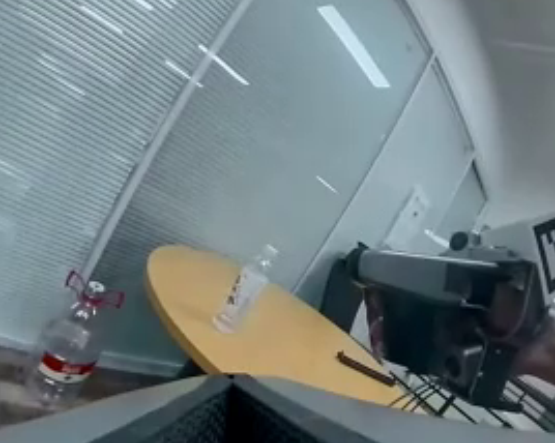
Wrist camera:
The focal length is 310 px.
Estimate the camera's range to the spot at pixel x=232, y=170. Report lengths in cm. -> 128.0
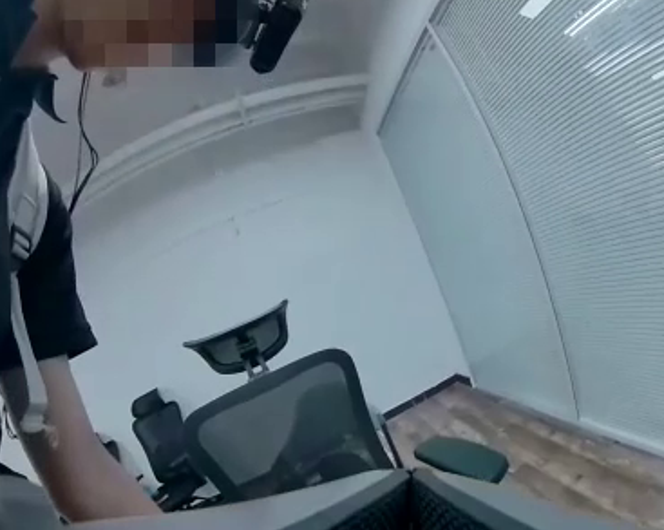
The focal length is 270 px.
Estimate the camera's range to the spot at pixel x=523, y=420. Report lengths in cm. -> 119.9
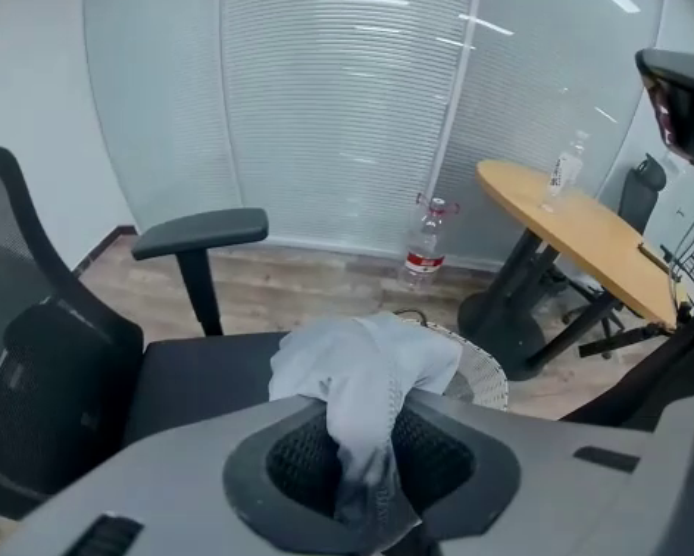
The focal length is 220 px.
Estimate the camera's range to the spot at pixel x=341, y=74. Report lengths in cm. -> 78.0
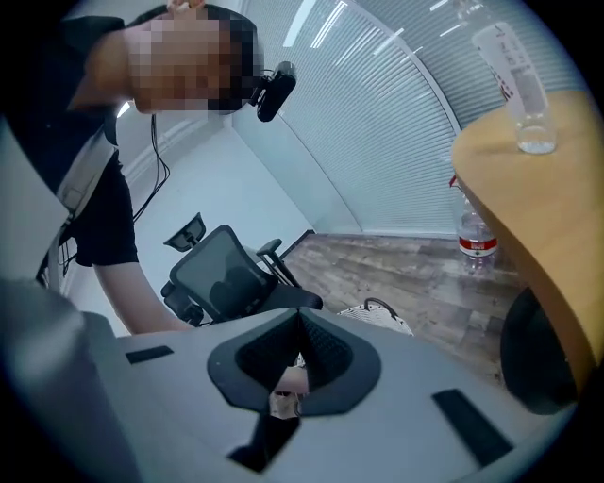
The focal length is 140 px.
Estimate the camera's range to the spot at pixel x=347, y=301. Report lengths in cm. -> 98.9
